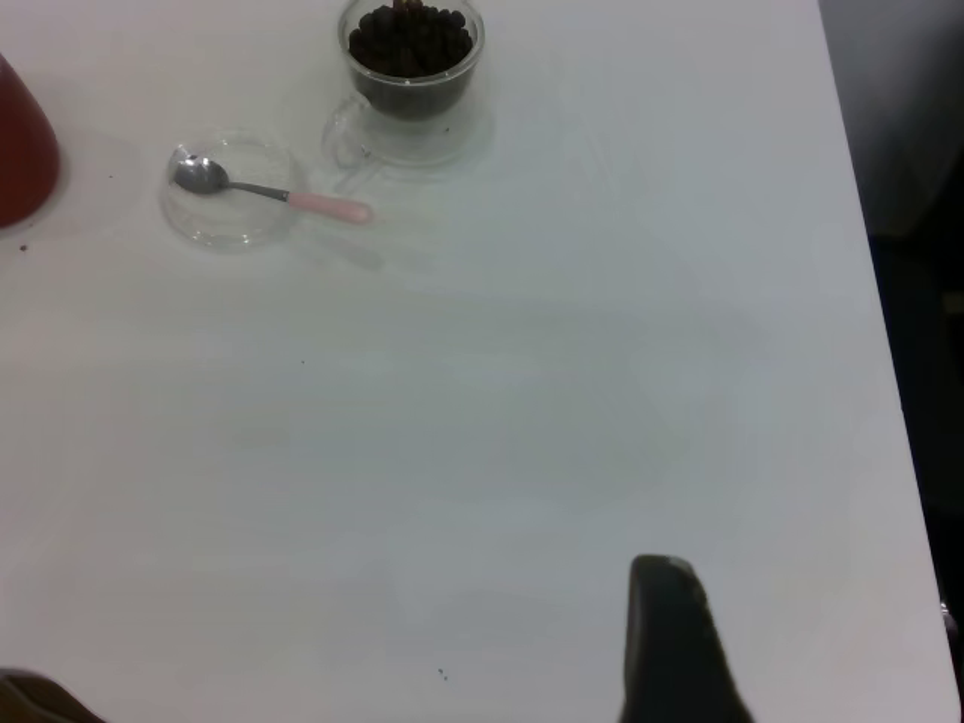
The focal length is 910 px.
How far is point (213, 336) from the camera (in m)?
0.525
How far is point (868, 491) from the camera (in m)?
0.493
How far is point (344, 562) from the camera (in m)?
0.463
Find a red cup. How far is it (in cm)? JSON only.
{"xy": [27, 142], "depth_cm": 52.7}
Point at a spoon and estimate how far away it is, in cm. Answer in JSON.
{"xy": [202, 176], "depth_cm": 57.5}
